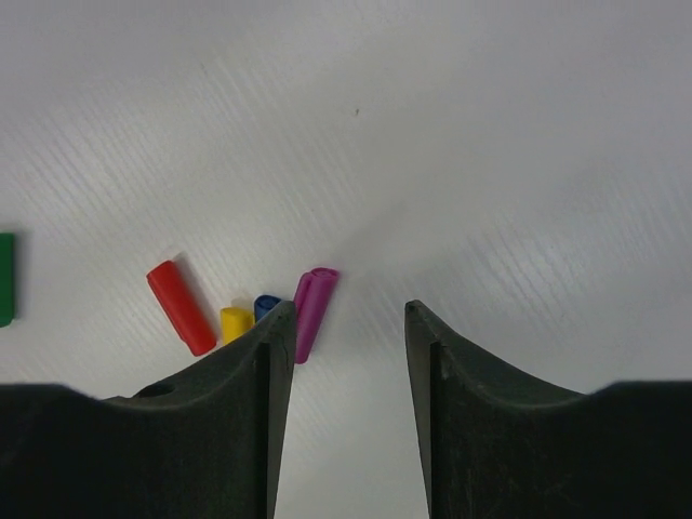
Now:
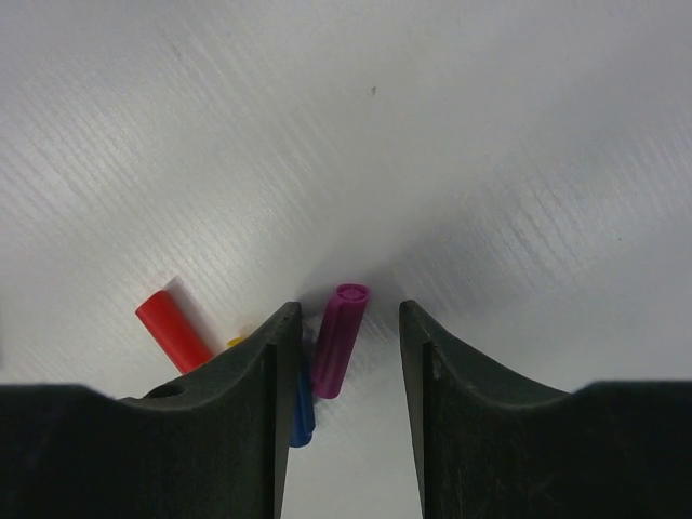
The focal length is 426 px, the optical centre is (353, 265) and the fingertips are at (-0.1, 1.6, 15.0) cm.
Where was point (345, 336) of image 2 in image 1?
[315, 309]
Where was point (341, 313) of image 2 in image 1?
[312, 287]
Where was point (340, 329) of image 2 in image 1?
[311, 302]
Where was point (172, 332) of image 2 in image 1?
[175, 296]
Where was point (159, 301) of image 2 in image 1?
[166, 269]
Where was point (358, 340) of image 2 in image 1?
[330, 317]
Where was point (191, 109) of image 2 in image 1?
[211, 115]
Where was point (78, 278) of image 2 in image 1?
[101, 246]
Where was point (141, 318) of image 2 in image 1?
[149, 282]
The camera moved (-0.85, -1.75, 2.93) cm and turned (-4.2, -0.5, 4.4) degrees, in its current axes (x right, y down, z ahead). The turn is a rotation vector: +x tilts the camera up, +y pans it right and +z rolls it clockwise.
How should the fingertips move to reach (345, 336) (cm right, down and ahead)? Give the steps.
Match in image 1: (315, 309)
Lens distortion: small
Without the rotation = (315, 309) rotated by (4.2, 0.5, -4.4) degrees = (321, 280)
Disparity in y = 280 - 336 = -56 px
Pixels from centre = 280 - 265 = 15 px
Depth = (focal length * move down - pixels from centre * move ahead) / disparity = (426 * (-1.75) - 15 * 2.93) / (-56) = (-745.5 - 43.95) / (-56) = -789.45 / (-56) = 14.1 cm
Right of the camera = (x - centre x) * depth / focal length = (345 - 353) * 14.1 / 426 = -0.3 cm
Down from the camera = (y - centre y) * depth / focal length = (336 - 265) * 14.1 / 426 = 2.4 cm
Offset = (right, down, depth) - fingertips = (-0.3, 2.4, 14.1) - (-0.1, 1.6, 15.0) = (-0.2, 0.8, -0.9) cm
Between the fingers? yes
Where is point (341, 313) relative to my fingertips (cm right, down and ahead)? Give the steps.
Match in image 1: (312, 287)
Lens distortion: small
Without the rotation = (312, 287) rotated by (4.2, 0.5, -4.4) degrees = (316, 259)
Disparity in y = 259 - 313 = -54 px
Pixels from centre = 259 - 265 = -6 px
Depth = (focal length * move down - pixels from centre * move ahead) / disparity = (426 * (-1.75) - (-6) * 2.93) / (-54) = (-745.5 - (-17.58)) / (-54) = -727.92 / (-54) = 13.5 cm
Right of the camera = (x - centre x) * depth / focal length = (341 - 353) * 13.5 / 426 = -0.4 cm
Down from the camera = (y - centre y) * depth / focal length = (313 - 265) * 13.5 / 426 = 1.5 cm
Offset = (right, down, depth) - fingertips = (-0.4, 1.5, 13.5) - (-0.1, 1.6, 15.0) = (-0.3, -0.1, -1.5) cm
Between the fingers? maybe
